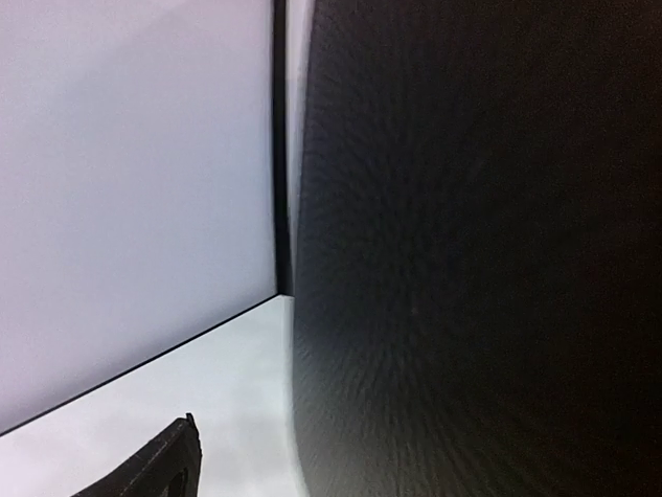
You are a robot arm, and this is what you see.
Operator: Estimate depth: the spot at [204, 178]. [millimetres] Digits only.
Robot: 697
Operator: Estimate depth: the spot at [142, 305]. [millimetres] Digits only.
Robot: 599
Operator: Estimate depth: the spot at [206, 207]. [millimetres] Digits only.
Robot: 713
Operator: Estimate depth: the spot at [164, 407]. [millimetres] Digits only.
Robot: 464
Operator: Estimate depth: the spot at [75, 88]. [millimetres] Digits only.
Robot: 423
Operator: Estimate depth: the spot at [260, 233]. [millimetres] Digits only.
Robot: 877
